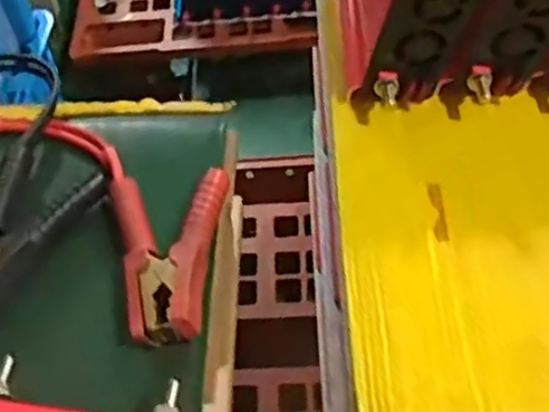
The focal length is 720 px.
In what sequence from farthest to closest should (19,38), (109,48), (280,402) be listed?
1. (109,48)
2. (280,402)
3. (19,38)

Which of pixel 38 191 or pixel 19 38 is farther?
pixel 19 38

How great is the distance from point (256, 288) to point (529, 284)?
2.696 feet

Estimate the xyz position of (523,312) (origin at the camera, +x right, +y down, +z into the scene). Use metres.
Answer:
(0.158, 0.067, 0.461)

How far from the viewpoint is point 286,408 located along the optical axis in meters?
1.13

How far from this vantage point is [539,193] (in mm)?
520

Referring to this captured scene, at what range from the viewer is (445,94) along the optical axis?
1.856ft

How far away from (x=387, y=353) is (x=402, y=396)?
0.096 feet

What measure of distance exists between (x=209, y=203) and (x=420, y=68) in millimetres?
185

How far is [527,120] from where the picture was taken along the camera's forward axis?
0.56 m

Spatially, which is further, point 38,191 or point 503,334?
point 38,191

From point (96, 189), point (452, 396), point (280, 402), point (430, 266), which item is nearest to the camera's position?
point (452, 396)

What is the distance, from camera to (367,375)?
1.466ft

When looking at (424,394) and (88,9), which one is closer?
(424,394)

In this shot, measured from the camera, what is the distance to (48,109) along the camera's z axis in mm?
606

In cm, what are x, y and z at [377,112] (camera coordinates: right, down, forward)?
(8.1, -7.3, 56.7)

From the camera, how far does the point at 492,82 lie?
54.6cm

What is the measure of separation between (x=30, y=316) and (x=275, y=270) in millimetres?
746

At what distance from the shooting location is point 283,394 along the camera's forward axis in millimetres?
1131

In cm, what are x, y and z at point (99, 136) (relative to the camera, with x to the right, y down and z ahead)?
(-14.2, -5.6, 58.5)

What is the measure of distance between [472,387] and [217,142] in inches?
11.13

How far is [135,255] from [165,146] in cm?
12.8

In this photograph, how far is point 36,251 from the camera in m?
0.52
